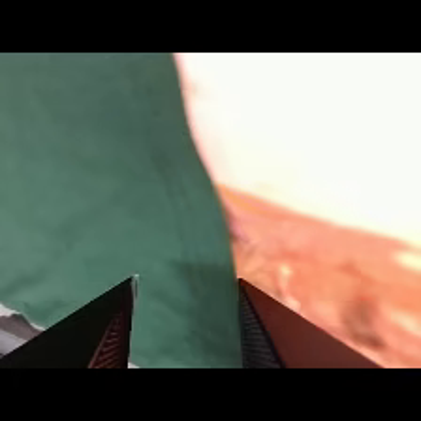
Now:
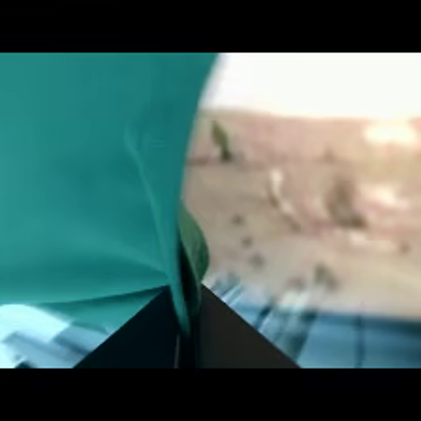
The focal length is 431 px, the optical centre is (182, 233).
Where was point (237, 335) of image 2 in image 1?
on the gripper
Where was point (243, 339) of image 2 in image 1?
on the gripper
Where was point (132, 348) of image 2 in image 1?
on the gripper
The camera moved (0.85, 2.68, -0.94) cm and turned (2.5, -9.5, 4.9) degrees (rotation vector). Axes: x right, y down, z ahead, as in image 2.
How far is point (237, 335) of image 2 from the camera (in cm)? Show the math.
Same point in image 1: it moves with the camera, so can't triangulate
Depth by eye ≈ 13.8 cm
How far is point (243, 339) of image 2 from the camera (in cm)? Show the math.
Same point in image 1: it moves with the camera, so can't triangulate
Depth by eye ≈ 13.6 cm
